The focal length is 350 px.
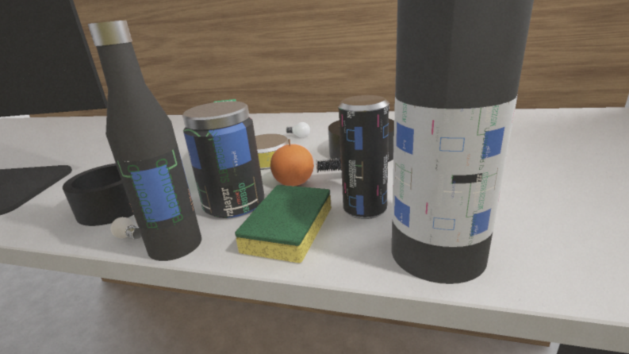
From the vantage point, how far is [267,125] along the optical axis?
790mm

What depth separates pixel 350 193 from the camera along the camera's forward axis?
0.402m

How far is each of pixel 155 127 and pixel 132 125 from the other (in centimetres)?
1.8

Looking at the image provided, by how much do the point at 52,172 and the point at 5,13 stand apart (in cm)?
26.4

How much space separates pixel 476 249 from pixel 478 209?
0.133 ft

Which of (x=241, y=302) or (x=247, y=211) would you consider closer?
(x=247, y=211)

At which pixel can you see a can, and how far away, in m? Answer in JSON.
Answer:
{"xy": [364, 155], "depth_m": 0.375}

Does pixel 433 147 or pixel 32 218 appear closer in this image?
pixel 433 147

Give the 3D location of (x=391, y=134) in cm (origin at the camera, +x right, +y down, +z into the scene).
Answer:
(11.7, -6.4, 54.1)

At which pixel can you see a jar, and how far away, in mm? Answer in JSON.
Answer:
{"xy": [224, 158], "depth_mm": 399}

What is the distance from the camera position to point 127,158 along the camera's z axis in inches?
12.50

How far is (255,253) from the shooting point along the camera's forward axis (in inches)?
14.17

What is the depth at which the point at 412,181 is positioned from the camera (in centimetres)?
28.6

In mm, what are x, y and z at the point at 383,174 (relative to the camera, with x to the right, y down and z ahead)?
(76, -3, 393)

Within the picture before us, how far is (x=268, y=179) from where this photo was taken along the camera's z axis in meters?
0.532

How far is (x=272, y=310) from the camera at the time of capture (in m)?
1.314

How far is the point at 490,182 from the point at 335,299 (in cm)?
16.5

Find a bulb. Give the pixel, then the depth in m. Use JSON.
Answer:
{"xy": [299, 129], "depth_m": 0.677}

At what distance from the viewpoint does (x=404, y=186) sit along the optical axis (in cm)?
29.6
